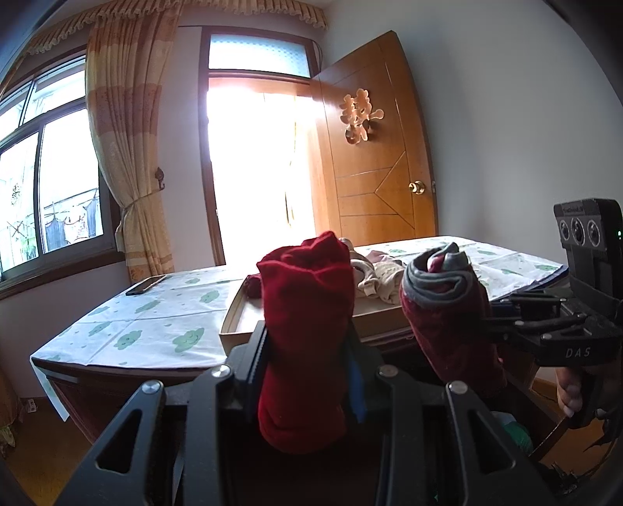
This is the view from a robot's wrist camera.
I'm checking: the wooden door at (x=373, y=155) further than 2600 millimetres from the camera? (yes/no)
=> No.
I'm checking: the spot at pixel (x=447, y=302) further than 85 millimetres from the camera? (yes/no)
=> Yes.
I'm checking: the spot at pixel (x=127, y=318) further than 200 millimetres from the camera? (yes/no)
=> Yes.
I'm checking: the spot at pixel (x=474, y=253) further than 400 millimetres from the camera? (yes/no)
=> Yes.
I'm checking: the spot at pixel (x=168, y=137) further than 2300 millimetres from the camera? (yes/no)
=> No.
I'm checking: the spot at pixel (x=352, y=143) further than 760 millimetres from the camera? (yes/no)
=> Yes.
what is distance of the spot at pixel (x=380, y=214) to the camera
=> 1192 millimetres.
Measure the straight-line distance from the wooden door at (x=373, y=155) to the spot at pixel (x=168, y=137).
=> About 1101 millimetres.
